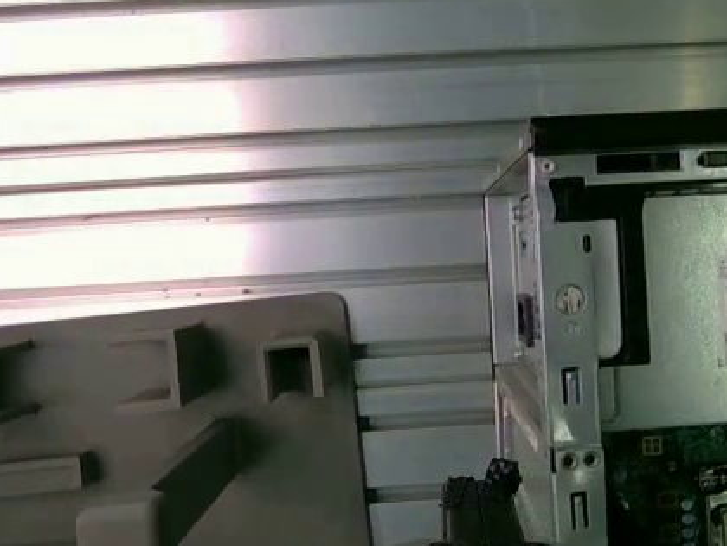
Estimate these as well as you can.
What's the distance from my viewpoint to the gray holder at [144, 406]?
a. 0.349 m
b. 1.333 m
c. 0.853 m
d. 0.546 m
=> a
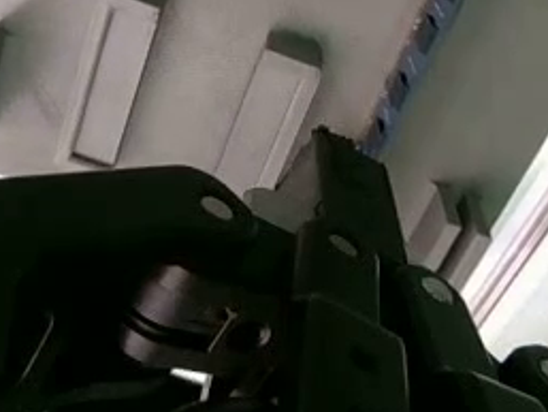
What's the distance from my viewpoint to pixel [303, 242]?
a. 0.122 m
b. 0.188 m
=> a
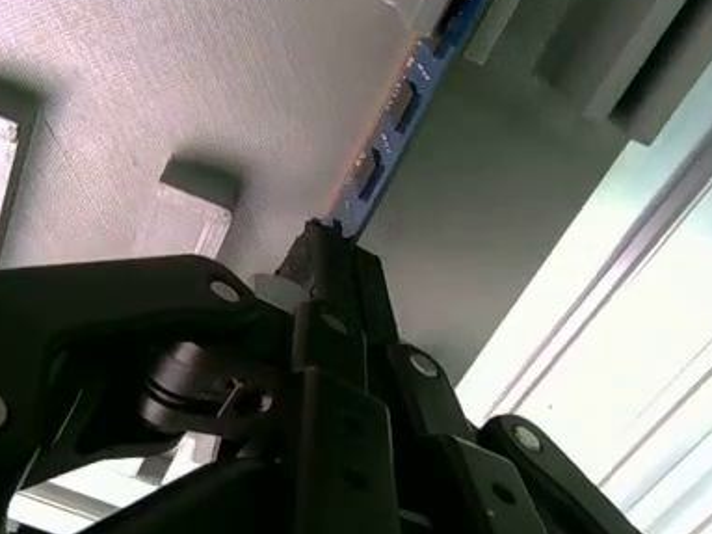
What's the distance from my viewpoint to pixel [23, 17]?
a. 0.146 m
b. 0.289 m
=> a
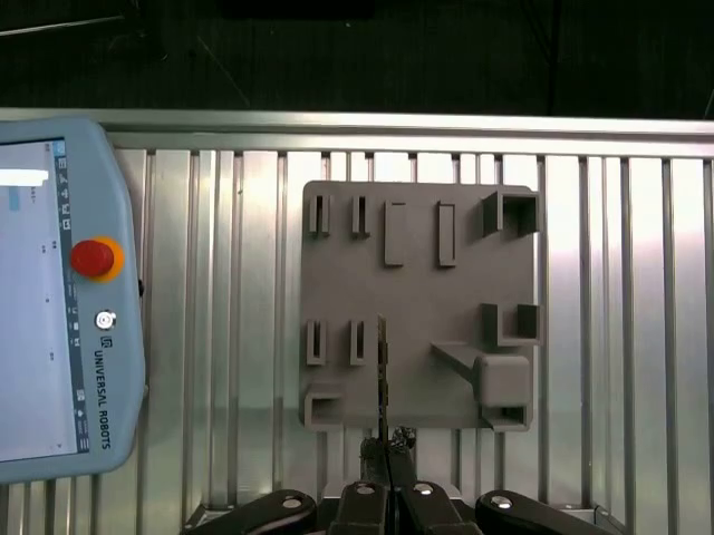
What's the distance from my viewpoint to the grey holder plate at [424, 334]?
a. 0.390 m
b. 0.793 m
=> a
